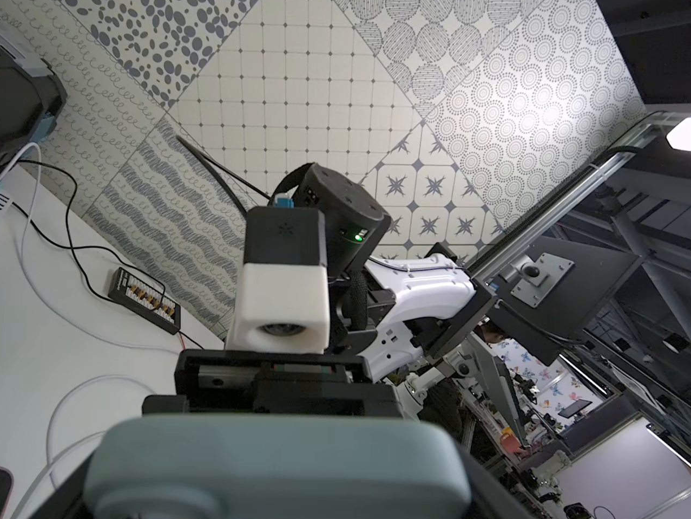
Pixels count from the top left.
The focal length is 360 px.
* **point (473, 193) vs point (426, 28) farther:** Point (473, 193).
* **closer one (point (550, 223), point (21, 322)):** Point (21, 322).
* **closer to camera (point (211, 309) vs point (401, 32)):** Point (401, 32).
